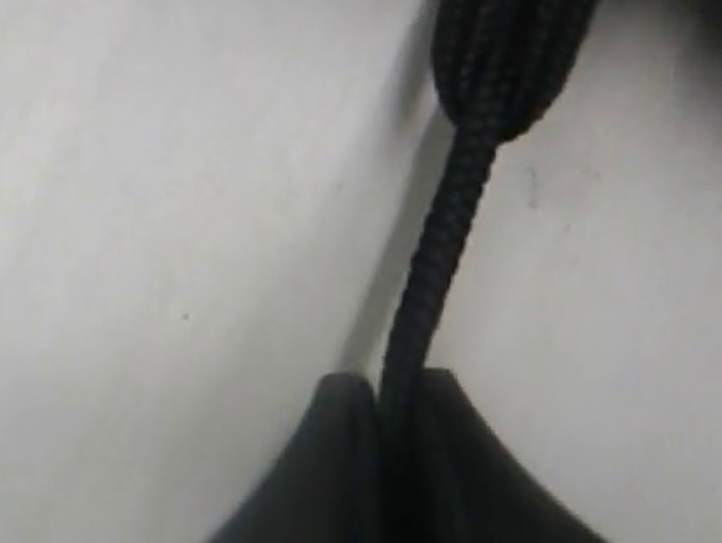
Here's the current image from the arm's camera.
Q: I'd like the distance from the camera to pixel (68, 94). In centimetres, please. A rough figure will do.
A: 15
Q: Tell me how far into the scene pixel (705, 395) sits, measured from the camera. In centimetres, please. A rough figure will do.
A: 16
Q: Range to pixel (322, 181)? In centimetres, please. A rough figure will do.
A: 15
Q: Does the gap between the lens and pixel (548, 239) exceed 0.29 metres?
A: no
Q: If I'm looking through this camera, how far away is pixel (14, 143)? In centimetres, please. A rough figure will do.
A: 15
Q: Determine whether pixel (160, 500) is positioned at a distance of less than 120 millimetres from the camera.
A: no
